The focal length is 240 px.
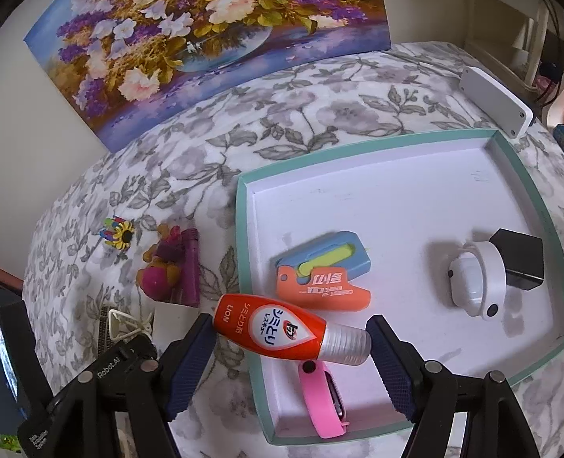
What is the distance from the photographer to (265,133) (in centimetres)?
28.2

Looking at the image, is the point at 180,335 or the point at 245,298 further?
the point at 180,335

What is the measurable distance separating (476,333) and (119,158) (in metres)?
0.584

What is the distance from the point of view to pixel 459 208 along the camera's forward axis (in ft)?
0.585

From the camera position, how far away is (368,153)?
0.211 meters

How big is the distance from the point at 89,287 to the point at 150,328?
174 millimetres

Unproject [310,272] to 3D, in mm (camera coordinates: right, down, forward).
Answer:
(21, 32, 174)

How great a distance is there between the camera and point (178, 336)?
18.0 cm

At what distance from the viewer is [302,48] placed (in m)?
0.319

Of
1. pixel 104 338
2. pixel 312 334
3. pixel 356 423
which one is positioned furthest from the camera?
pixel 104 338

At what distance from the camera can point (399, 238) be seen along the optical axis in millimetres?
185

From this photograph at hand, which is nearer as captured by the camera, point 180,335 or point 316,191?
point 180,335

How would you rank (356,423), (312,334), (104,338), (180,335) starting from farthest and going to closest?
(104,338), (180,335), (356,423), (312,334)

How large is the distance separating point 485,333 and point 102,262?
0.454 m

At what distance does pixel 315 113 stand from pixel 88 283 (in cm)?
40.0

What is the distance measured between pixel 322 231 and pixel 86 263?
338 millimetres

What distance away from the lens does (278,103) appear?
30.3cm

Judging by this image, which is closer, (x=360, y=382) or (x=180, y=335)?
(x=360, y=382)

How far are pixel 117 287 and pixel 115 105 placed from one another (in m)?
0.331

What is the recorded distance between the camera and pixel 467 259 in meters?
0.142

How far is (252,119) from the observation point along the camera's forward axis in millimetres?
303

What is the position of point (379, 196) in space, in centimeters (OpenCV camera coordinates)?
(8.7, -3.0, 20.5)

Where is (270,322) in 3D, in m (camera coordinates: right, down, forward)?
(-0.005, 0.041, 0.103)
